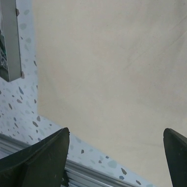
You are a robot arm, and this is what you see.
(1) How far left or right of the fingertips is the wrap @ <115, 130> (centimetres)? Return JSON. Count left as positive.
Solution: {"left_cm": 0.3}
(2) How much reach is still needed along the approach axis to get level with the wrap @ <115, 130> (centimetres)? Return JSON.
Solution: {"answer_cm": 12.1}
